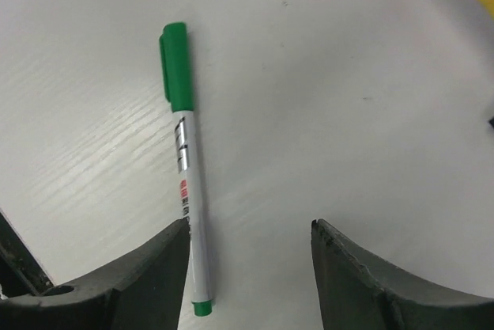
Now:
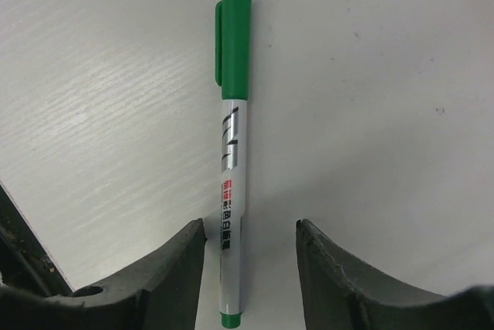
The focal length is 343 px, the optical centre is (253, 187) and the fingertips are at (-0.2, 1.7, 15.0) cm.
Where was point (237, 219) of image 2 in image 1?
[195, 213]
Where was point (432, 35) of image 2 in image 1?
[349, 36]
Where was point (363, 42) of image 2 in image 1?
[288, 50]
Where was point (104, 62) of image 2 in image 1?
[76, 97]
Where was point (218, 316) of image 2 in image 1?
[191, 306]
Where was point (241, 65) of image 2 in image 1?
[184, 82]
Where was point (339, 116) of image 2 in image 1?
[277, 114]
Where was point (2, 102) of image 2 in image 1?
out of view
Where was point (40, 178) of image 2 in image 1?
[31, 200]
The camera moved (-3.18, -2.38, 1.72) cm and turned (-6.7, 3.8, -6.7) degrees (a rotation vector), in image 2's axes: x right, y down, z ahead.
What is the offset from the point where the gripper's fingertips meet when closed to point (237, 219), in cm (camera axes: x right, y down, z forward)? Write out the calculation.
Match in image 1: (195, 213)
Lens distortion: small
Corrected for the turn = (195, 213) rotated by (6.7, -3.8, 6.7) degrees = (171, 165)
Shift in x = 171 - 237 = -66 px
Pixels from centre = 171 - 253 = -82 px
Depth = (focal length * move right - pixels from centre * move ahead) / shift = (343 * (-3.18) - (-82) * 1.72) / (-66) = (-1090.74 - (-141.04)) / (-66) = -949.7 / (-66) = 14.4 cm
Right of the camera = (x - centre x) * depth / focal length = (237 - 253) * 14.4 / 343 = -0.7 cm
Down from the camera = (y - centre y) * depth / focal length = (219 - 187) * 14.4 / 343 = 1.3 cm
Offset = (right, down, depth) - fingertips = (-0.7, 1.3, 14.4) - (-0.2, 1.7, 15.0) = (-0.5, -0.4, -0.6) cm
Would closing now pinch that exact spot? yes
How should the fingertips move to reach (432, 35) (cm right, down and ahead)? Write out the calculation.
Match in image 1: (349, 36)
Lens distortion: small
Corrected for the turn = (349, 36) rotated by (6.7, -3.8, 6.7) degrees = (350, 1)
Shift in x = 350 - 432 = -82 px
Pixels from centre = 350 - 253 = 97 px
Depth = (focal length * move right - pixels from centre * move ahead) / shift = (343 * (-3.18) - 97 * 1.72) / (-82) = (-1090.74 - 166.84) / (-82) = -1257.58 / (-82) = 15.3 cm
Right of the camera = (x - centre x) * depth / focal length = (432 - 253) * 15.3 / 343 = 8.0 cm
Down from the camera = (y - centre y) * depth / focal length = (35 - 187) * 15.3 / 343 = -6.8 cm
Offset = (right, down, depth) - fingertips = (8.0, -6.8, 15.3) - (-0.2, 1.7, 15.0) = (8.2, -8.5, 0.3) cm
Would closing now pinch that exact spot? no
